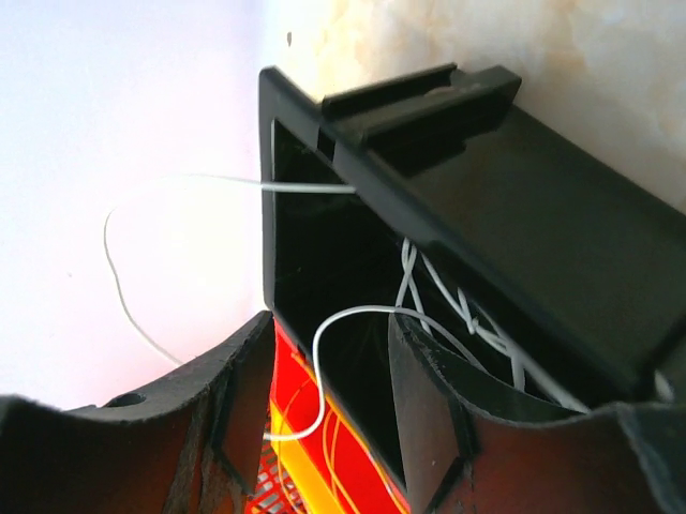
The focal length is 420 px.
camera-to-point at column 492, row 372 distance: 20 centimeters
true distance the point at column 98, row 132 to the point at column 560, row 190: 26 centimeters
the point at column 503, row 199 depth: 10 centimeters
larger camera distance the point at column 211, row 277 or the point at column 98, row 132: The point at column 211, row 277
